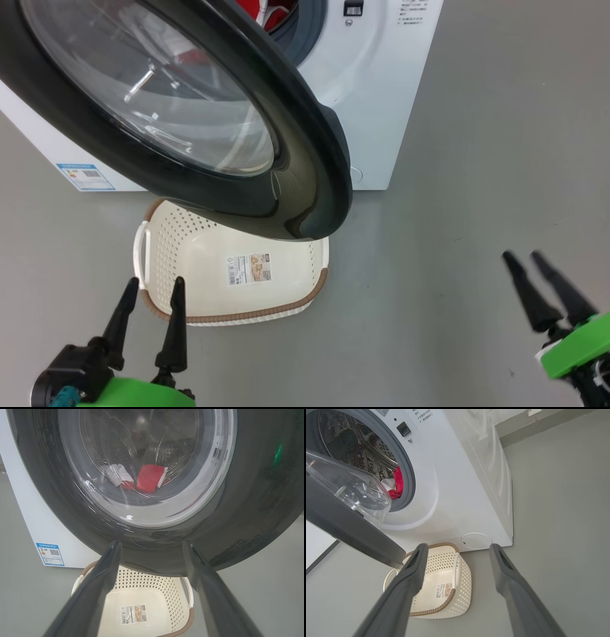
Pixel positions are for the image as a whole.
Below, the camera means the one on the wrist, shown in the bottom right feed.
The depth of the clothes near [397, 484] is 19.6 inches.
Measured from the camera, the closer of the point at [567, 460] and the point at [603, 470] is the point at [603, 470].
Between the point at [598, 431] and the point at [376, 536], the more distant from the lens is the point at [598, 431].
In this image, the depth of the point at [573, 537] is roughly 17.6 inches.
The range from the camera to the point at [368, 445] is 25.9 inches.
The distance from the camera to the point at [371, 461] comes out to 25.9 inches.
